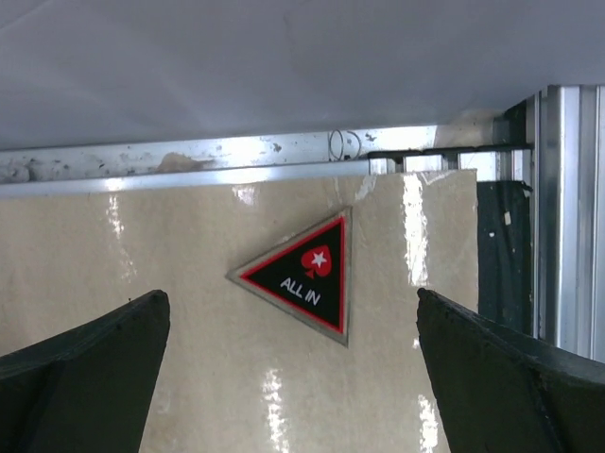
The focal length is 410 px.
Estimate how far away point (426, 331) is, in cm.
13.9
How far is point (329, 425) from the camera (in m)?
0.217
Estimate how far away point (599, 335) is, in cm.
21.1
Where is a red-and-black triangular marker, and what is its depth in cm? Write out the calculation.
Position in the image: (297, 276)
Edge pixels: (229, 274), (349, 277)
Apparent span = sqrt((349 - 229)^2 + (277 - 274)^2) = 120 px
Actual span: about 5.9 cm
Distance = focal length * actual span / apparent span = 410 * 5.9 / 120 = 20.2 cm
